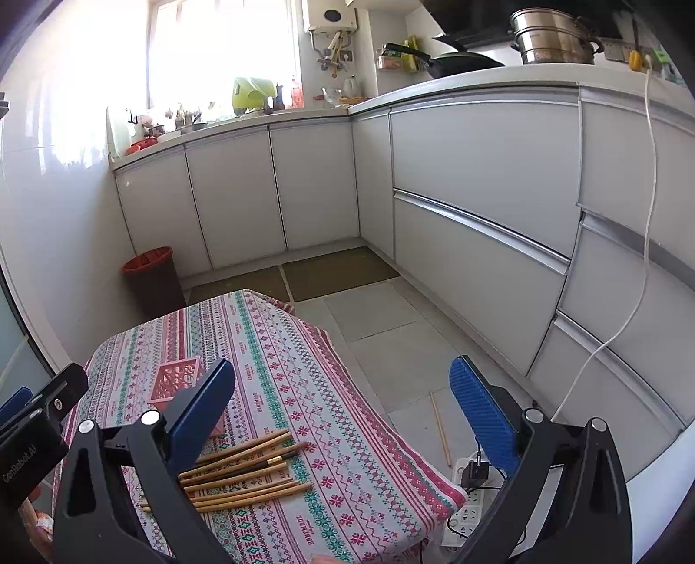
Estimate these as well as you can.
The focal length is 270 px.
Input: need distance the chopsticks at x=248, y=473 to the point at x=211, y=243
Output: 1175 mm
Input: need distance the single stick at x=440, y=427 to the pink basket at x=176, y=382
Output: 579 mm
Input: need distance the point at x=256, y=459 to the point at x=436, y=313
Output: 825 mm
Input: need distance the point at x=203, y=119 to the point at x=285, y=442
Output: 1871 mm
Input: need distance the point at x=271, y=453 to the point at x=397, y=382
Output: 486 mm
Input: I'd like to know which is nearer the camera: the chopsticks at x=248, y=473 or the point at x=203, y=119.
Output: The chopsticks at x=248, y=473
